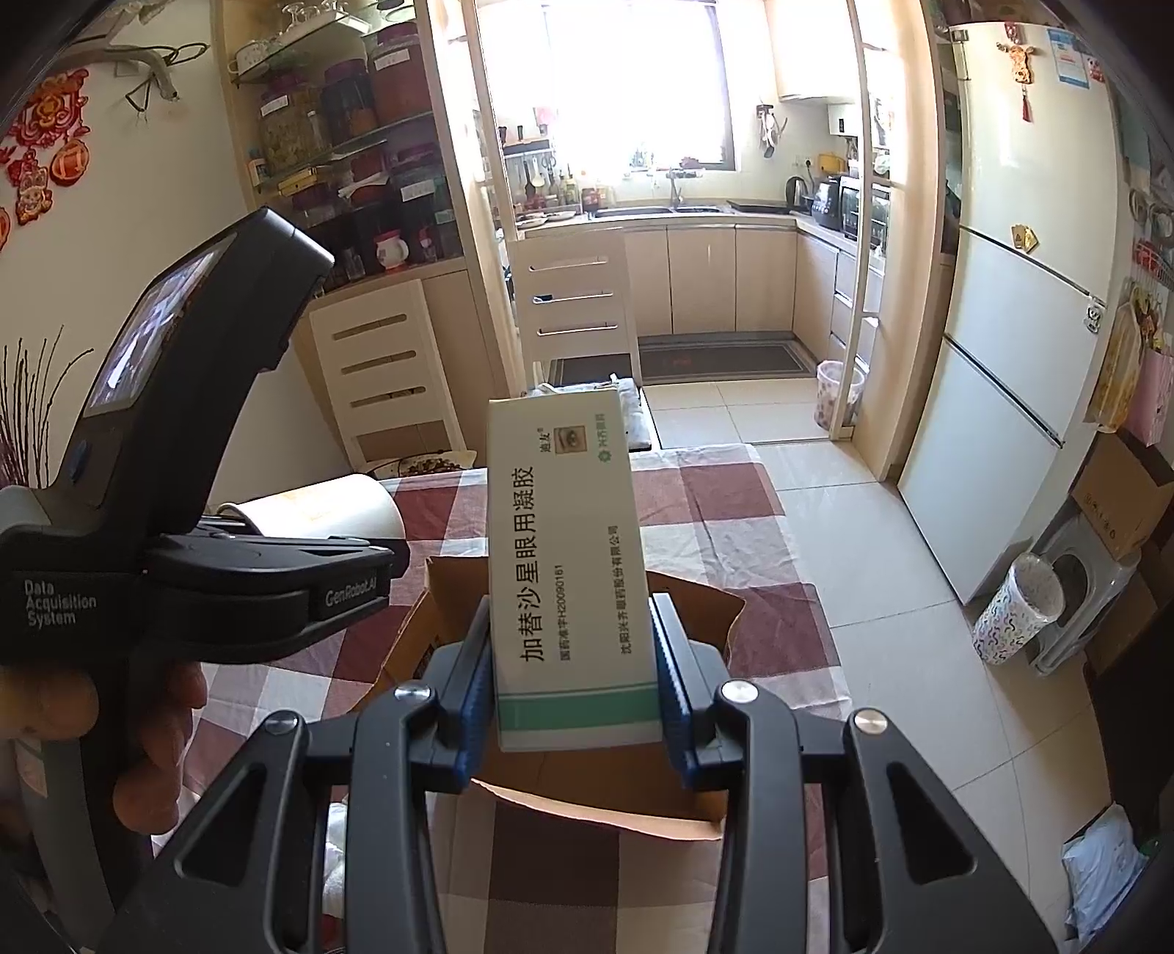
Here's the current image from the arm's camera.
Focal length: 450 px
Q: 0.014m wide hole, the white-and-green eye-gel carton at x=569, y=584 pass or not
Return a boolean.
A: false
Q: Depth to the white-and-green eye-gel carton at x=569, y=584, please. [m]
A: 0.099m
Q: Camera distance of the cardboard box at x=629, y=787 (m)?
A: 0.311m
